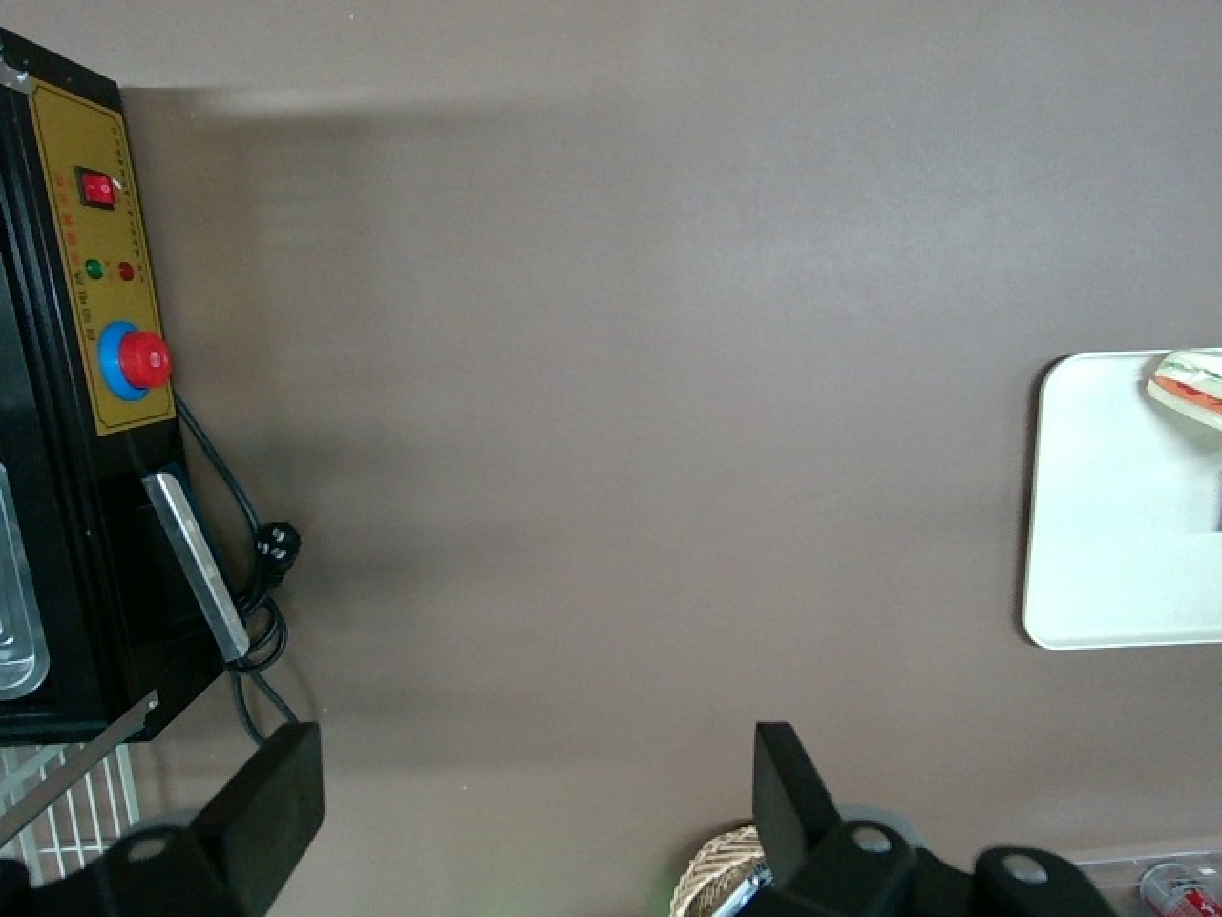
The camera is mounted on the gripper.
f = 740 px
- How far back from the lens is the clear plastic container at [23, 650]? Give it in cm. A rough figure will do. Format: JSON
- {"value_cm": 46}
